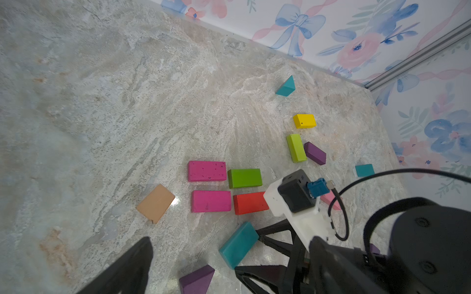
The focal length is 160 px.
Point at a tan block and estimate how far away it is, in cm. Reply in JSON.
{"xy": [152, 207], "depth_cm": 19.8}
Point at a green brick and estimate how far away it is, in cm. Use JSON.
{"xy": [242, 178], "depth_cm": 28.2}
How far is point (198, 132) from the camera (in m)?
0.288
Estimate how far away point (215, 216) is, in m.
0.257
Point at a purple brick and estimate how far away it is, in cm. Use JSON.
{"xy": [314, 153], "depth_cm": 38.8}
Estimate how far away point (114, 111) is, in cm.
24.1
